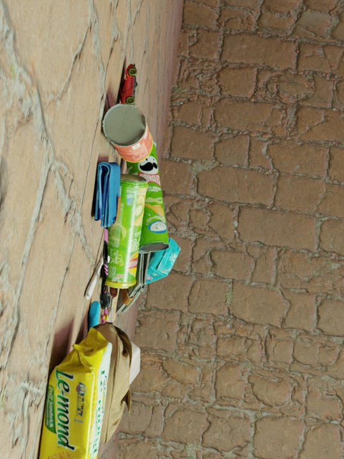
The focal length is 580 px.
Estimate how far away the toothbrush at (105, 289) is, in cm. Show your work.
Edges: (105, 228), (105, 309)
Real span across the line of sight ≈ 14.7 cm
Span in the image = 309 - 228 = 81 px
Depth = focal length × real span / span in the image = 580 × 14.7 / 81 = 105.3 cm
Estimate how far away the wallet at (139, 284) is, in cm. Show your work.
Edges: (150, 253), (118, 313)
Real span across the line of sight ≈ 14.6 cm
Span in the image = √((150 - 118)² + (313 - 253)²) = 68 px
Depth = focal length × real span / span in the image = 580 × 14.6 / 68 = 124.5 cm
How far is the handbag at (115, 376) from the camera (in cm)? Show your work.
Edges: (98, 324), (107, 441)
Real span across the line of sight ≈ 20.2 cm
Span in the image = √((107 - 98)² + (441 - 324)²) = 117 px
Depth = focal length × real span / span in the image = 580 × 20.2 / 117 = 100.1 cm
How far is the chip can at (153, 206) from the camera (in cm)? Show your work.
Edges: (153, 143), (168, 247)
Real span across the line of sight ≈ 22.1 cm
Span in the image = √((168 - 153)² + (247 - 143)²) = 105 px
Depth = focal length × real span / span in the image = 580 × 22.1 / 105 = 122.1 cm
